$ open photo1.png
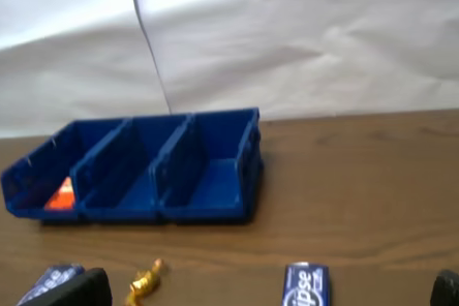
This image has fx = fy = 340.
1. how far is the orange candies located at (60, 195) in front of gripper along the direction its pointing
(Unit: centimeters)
29.2 centimetres.
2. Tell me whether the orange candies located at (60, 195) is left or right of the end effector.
Left.
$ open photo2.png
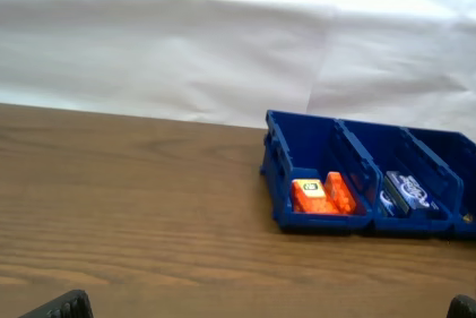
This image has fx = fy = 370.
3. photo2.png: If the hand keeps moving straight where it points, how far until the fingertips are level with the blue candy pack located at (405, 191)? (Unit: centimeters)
31.9 centimetres.
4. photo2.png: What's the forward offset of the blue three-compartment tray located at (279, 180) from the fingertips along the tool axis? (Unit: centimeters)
29.0 centimetres.
